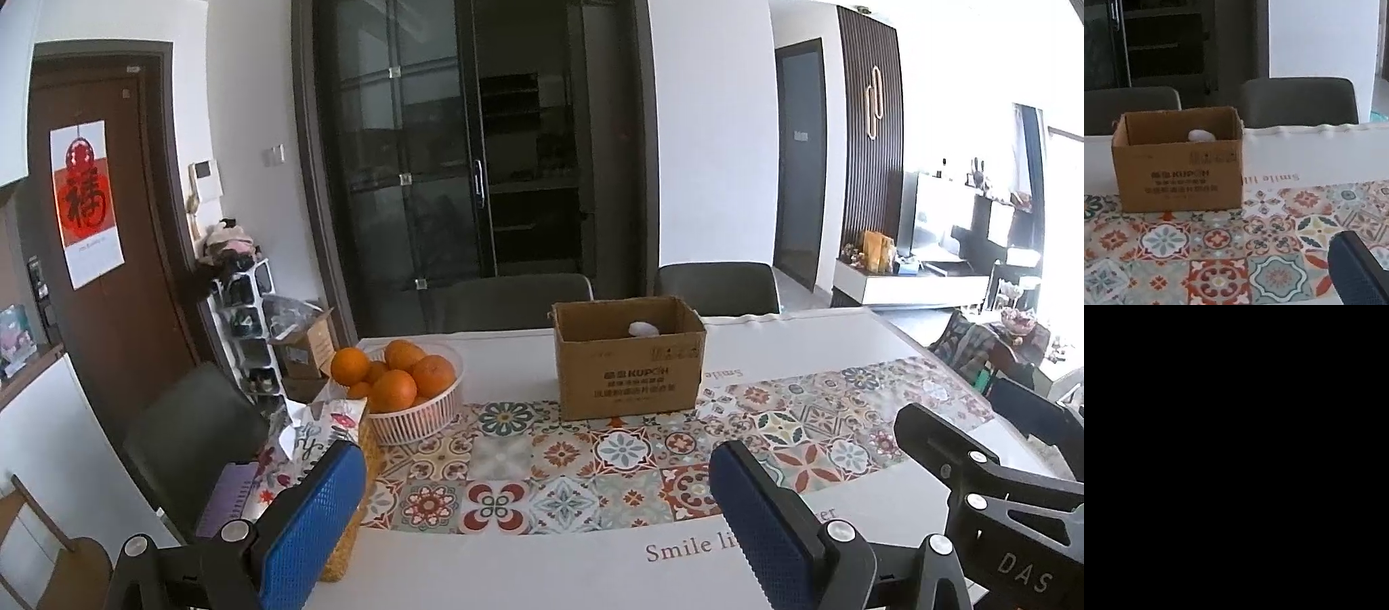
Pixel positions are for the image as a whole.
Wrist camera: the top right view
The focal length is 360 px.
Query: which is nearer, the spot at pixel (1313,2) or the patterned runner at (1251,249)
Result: Going with the patterned runner at (1251,249).
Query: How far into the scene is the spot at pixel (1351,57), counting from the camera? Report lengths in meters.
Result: Close to 1.782 meters.
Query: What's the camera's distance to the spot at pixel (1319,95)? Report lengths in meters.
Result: The depth is 1.060 meters.
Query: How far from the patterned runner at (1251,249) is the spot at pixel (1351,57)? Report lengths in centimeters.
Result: My estimate is 148.3 centimeters.
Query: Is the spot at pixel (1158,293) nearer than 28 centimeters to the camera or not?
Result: nope
